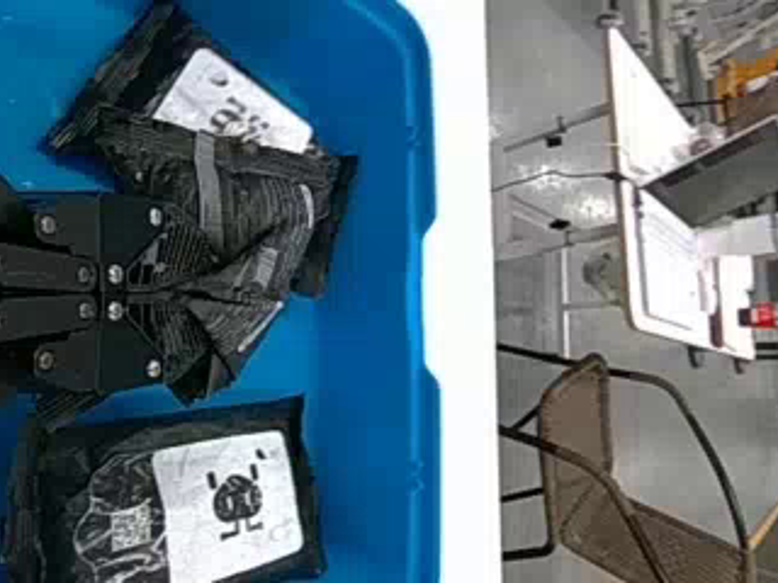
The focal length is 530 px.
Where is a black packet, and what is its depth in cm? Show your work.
Location: (164, 499)
Edge pixels: (7, 516), (314, 487)
Span in the image = sqrt((314 - 7)^2 + (516 - 487)^2) = 308 px
True span: about 12.6 cm
Distance from the camera = focal length * true span / span in the image = 530 * 12.6 / 308 = 21.7 cm
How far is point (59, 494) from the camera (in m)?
0.186
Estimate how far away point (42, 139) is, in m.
0.219
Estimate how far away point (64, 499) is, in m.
0.185
